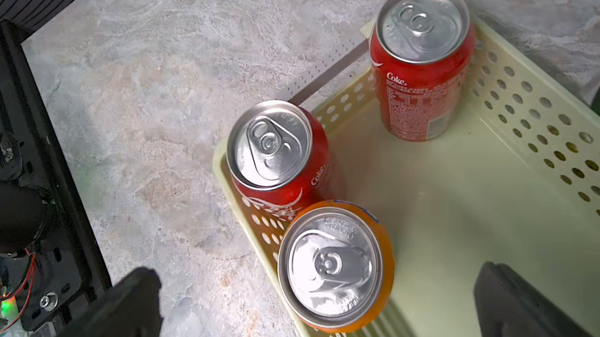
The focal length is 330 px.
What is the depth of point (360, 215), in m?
0.169
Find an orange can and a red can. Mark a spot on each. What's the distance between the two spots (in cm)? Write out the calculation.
Orange can: at (337, 251), depth ~ 16.8 cm
Red can: at (424, 30), depth ~ 20.6 cm
Offset across the image ~ 13.1 cm
Depth offset = 20.6 - 16.8 = 3.8 cm
Total distance = sqrt(offset across the image**2 + depth offset**2) = sqrt(13.1**2 + 3.8**2) = 13.6 cm
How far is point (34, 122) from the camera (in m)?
0.420
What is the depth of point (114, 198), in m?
0.351
